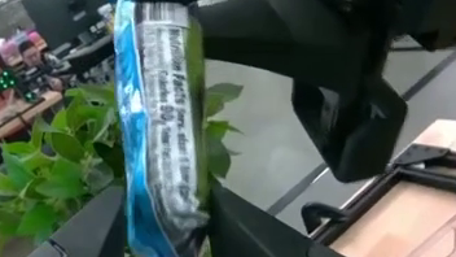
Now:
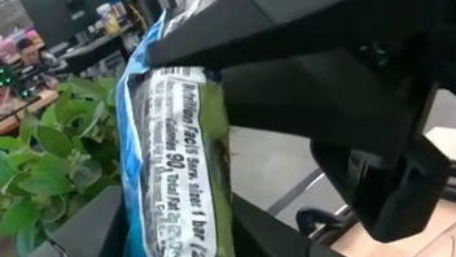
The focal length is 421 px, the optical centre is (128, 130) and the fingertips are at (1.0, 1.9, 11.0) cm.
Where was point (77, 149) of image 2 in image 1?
[89, 153]
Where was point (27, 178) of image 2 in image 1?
[43, 182]
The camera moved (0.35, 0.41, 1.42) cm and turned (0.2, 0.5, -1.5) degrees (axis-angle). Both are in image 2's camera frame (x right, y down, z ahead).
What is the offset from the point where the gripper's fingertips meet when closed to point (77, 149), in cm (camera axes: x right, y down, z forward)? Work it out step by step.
In image 1: (89, 153)
Lens distortion: small
Without the rotation = (89, 153) rotated by (-0.2, -0.5, 1.5) degrees = (85, 153)
Parallax in x = 85 − 77 = 8 px, too small to triangulate
Estimated depth ≈ 27.5 cm
Right of the camera = (x − centre x) × depth / focal length = (77 − 128) × 27.5 / 421 = -3.3 cm
Down from the camera = (y − centre y) × depth / focal length = (149 − 130) × 27.5 / 421 = 1.2 cm
Offset = (right, down, depth) − fingertips = (-3.3, 1.2, 27.5) − (1.0, 1.9, 11.0) = (-4.3, -0.7, 16.5) cm
Would the fingertips close on that exact spot? no
